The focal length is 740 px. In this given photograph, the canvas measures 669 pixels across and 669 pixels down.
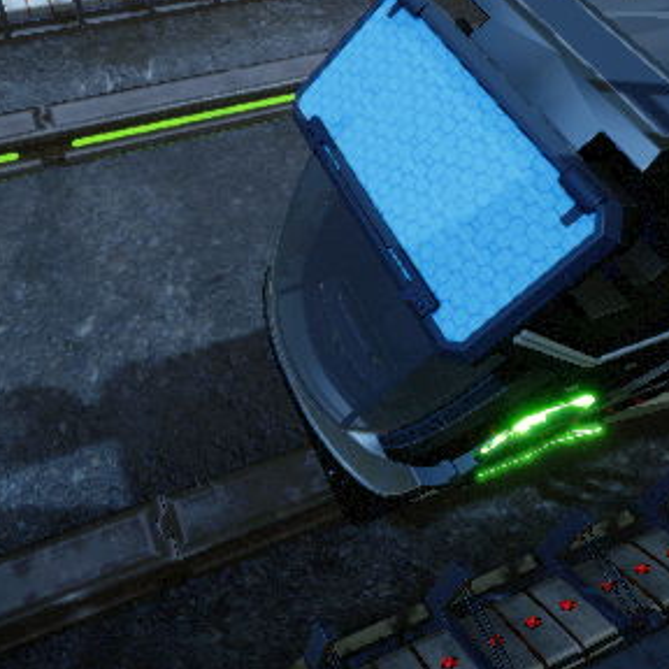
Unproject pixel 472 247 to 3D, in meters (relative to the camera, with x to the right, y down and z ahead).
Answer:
(0.82, -0.56, 4.52)

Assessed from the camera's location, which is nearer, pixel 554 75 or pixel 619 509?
pixel 554 75

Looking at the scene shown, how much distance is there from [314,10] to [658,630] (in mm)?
10933

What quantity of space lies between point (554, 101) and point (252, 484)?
17.2 feet

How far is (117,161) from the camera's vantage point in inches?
454

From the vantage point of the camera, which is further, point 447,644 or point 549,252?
point 447,644

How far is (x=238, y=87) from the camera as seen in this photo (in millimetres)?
11743

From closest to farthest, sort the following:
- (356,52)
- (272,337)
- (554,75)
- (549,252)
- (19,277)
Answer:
1. (549,252)
2. (554,75)
3. (356,52)
4. (272,337)
5. (19,277)

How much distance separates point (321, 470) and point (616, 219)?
5.10 meters

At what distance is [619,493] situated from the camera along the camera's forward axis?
8.77 m

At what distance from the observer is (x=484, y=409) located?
5577 mm

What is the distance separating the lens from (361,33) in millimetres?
5278

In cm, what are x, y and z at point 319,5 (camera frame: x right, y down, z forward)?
(-30, -622, 1320)

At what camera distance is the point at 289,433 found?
30.8ft

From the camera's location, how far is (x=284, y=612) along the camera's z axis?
26.0 feet

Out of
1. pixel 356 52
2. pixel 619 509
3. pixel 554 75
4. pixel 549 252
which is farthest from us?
pixel 619 509

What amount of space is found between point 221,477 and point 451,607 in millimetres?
2617

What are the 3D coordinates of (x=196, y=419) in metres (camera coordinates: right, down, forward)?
(-1.74, 0.97, 9.32)

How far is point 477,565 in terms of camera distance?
8.00 metres

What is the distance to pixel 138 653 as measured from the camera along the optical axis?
768 cm

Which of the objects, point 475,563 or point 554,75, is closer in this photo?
point 554,75

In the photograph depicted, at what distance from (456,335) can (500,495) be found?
4.99 m

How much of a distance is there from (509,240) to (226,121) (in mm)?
8730
